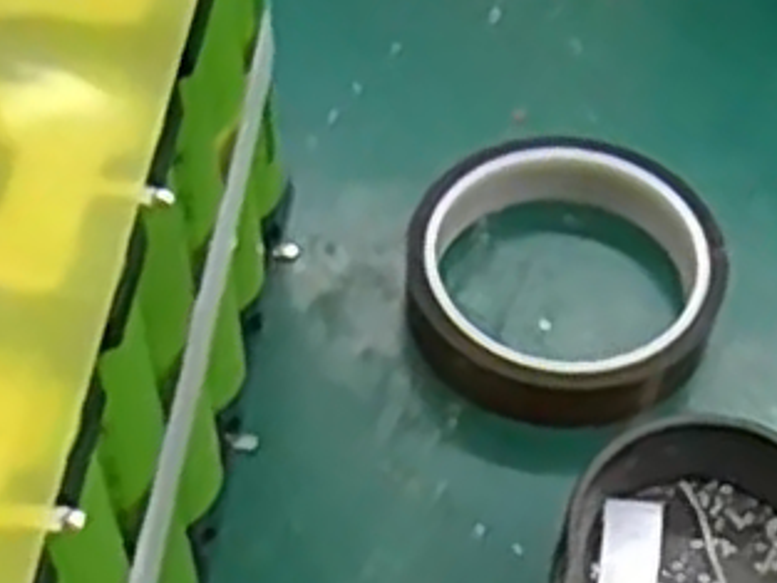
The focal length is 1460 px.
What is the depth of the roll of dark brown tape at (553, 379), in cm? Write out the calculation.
Edge pixels: (404, 281), (728, 281)
Physical size ≈ 9.6 cm
Size in pixels = 728 - 404 = 324 px
Distance from the camera = focal length · physical size / size in pixels = 1460 · 9.6 / 324 = 43.3 cm
